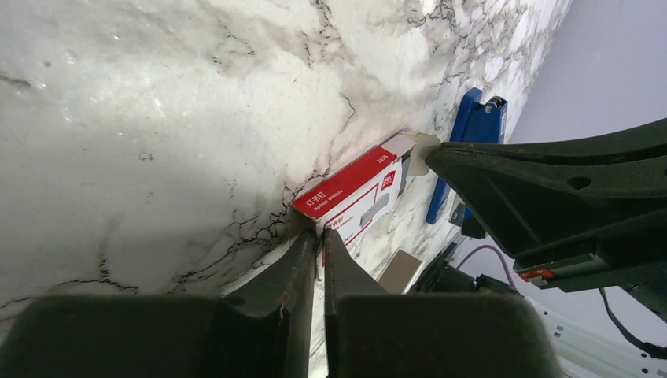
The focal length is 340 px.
[request] how far between the point at x=305, y=77 and the point at x=40, y=33
Measure in cm.
[reply] I get 7.2 cm.
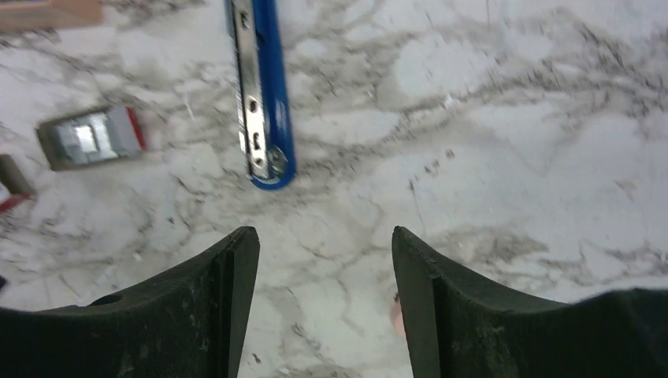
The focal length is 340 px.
[request] how far between the point at x=361, y=25 and the point at x=90, y=113
Measure in cm.
[reply] I get 21.7 cm.
